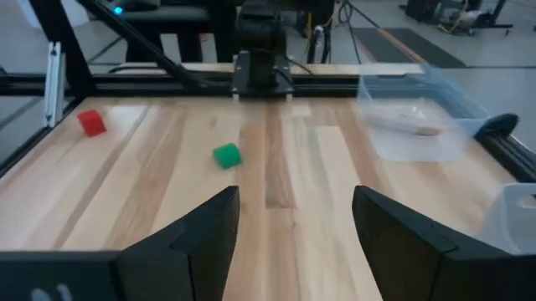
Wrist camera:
Question: Seen from the camera, which direction should I sweep my arm to get from the red block seen at (90, 118) over to the small green block seen at (228, 157): left or right?
Answer: right

Question: If a laser pointer's dot moved from the small green block seen at (228, 157) to the red block seen at (90, 118) on a screen displaying this picture, would it travel right or left?
Answer: left

